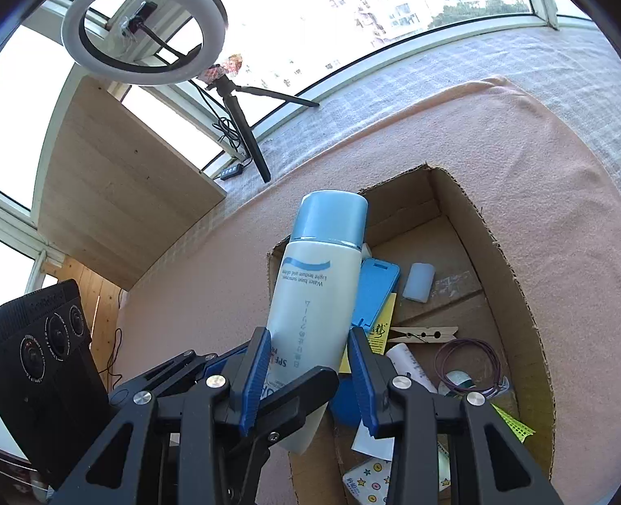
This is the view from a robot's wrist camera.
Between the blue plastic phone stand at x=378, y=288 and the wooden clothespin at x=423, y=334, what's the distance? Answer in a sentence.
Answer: My estimate is 5.3 centimeters.
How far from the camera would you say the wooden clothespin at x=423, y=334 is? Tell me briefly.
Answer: Roughly 17.5 centimeters from the viewpoint.
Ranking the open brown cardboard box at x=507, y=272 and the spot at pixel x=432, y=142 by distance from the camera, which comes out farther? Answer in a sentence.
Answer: My answer is the spot at pixel x=432, y=142.
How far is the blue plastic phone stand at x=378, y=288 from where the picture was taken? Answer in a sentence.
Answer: It's roughly 20.0 centimeters from the lens.
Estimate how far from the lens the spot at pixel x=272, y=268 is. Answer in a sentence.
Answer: It's 22.1 centimeters away.
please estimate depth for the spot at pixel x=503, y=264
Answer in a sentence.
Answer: Its depth is about 11.7 centimeters.
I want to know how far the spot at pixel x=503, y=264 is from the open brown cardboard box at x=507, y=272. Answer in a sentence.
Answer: It comes to 0.6 centimeters.
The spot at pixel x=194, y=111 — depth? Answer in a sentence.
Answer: Its depth is about 39.4 centimeters.
